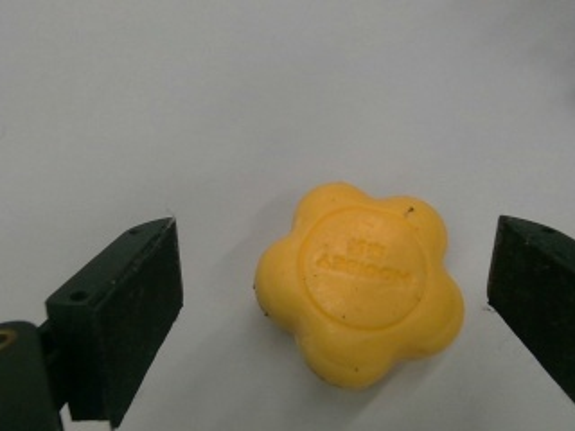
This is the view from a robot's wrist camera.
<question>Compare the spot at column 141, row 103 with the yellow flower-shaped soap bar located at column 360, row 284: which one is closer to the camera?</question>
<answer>The yellow flower-shaped soap bar located at column 360, row 284.</answer>
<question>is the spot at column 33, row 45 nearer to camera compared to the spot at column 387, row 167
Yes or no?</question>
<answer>No.</answer>
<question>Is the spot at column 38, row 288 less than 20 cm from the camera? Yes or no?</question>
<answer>Yes.</answer>
